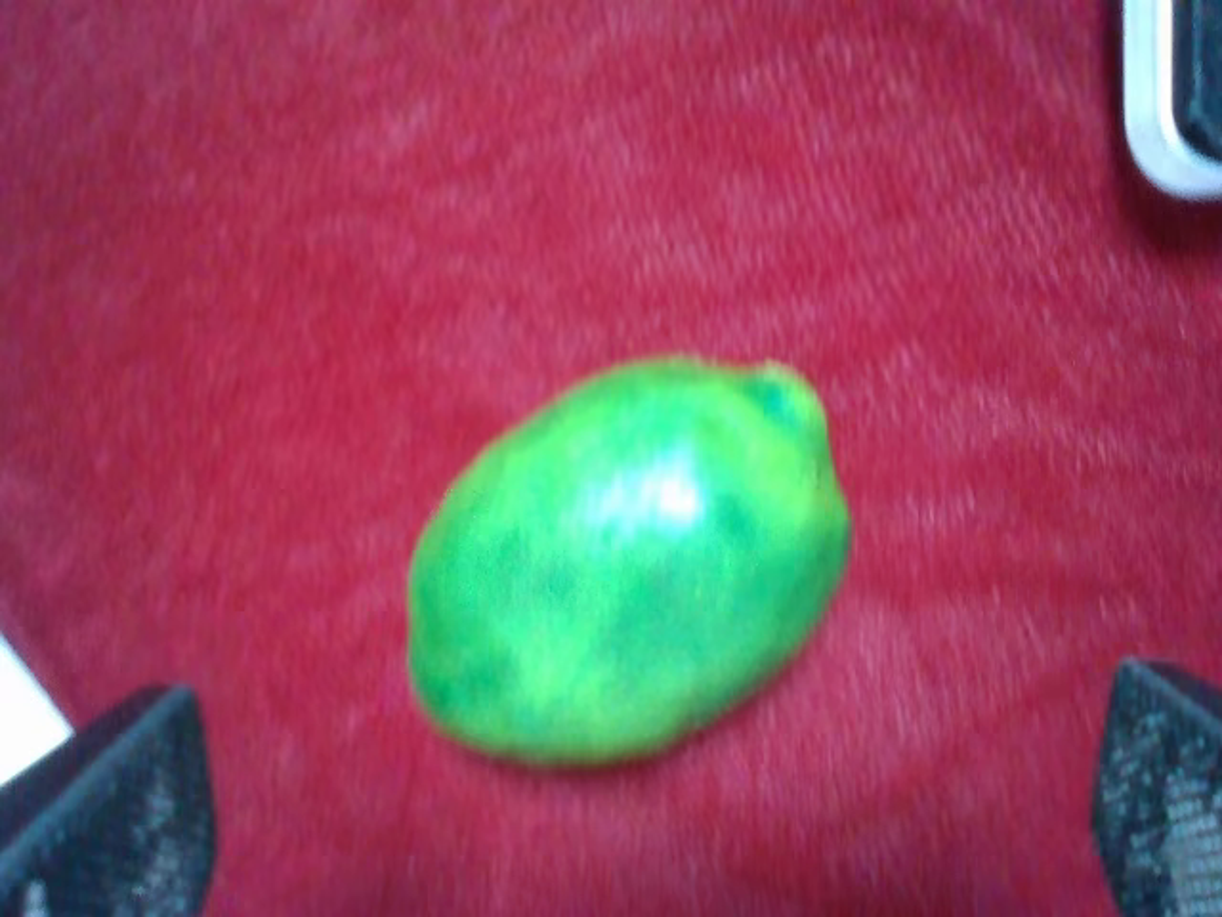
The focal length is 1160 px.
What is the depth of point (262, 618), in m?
0.246
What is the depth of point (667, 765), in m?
0.247
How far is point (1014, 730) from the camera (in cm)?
24.4
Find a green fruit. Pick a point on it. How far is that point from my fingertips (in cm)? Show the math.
Where the fingertips would meet: pixel (639, 749), depth ≈ 12.0 cm
Green fruit: pixel (638, 553), depth ≈ 17.8 cm
Ahead = object depth − fingertip depth = 17.8 − 12.0 = 5.8 cm
Right of the fingertips ≈ 0.1 cm
Down from the fingertips ≈ -1.6 cm
Straight-line distance = √(ahead² + right² + down²) = √(5.8² + 0.1² + (-1.6)²) = 6.0 cm
